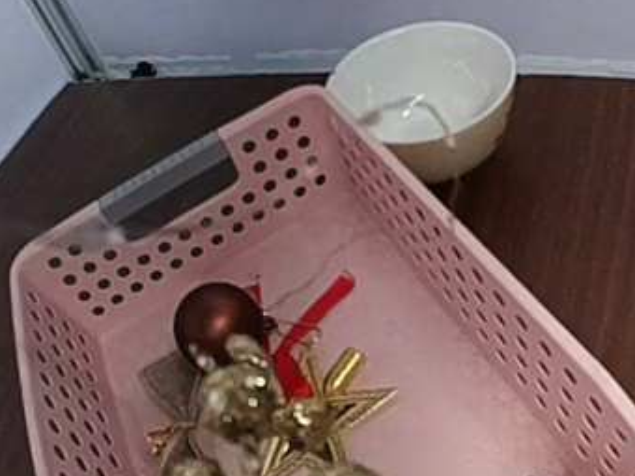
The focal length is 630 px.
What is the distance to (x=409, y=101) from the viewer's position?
0.41 m

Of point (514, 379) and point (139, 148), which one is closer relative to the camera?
point (514, 379)

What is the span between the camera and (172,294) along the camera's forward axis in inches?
15.40

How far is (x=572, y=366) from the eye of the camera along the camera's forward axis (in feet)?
0.68

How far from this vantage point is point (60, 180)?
20.88 inches

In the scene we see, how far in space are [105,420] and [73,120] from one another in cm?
36.6

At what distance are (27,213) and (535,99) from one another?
1.400 feet

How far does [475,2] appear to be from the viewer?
46.9 centimetres

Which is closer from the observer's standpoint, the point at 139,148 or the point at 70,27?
the point at 139,148

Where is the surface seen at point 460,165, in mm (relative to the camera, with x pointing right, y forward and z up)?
(81, 349, 41)

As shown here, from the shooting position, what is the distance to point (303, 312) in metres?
0.35

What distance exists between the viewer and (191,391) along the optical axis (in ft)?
1.09

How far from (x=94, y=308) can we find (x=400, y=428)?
0.20 meters

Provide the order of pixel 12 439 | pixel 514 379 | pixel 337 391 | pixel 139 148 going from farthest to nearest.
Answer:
pixel 139 148 → pixel 12 439 → pixel 337 391 → pixel 514 379

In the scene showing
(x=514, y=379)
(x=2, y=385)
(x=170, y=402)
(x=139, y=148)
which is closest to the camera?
(x=514, y=379)

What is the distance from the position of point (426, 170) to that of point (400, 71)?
0.09 meters

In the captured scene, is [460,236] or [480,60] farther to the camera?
[480,60]

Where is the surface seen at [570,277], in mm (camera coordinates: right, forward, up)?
(134, 317, -22)

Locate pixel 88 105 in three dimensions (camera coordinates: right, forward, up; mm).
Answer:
(-235, 603, 131)

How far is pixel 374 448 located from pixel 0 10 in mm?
586

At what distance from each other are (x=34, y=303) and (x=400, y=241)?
0.679 ft

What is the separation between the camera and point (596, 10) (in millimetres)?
430

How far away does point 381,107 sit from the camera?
0.40 meters
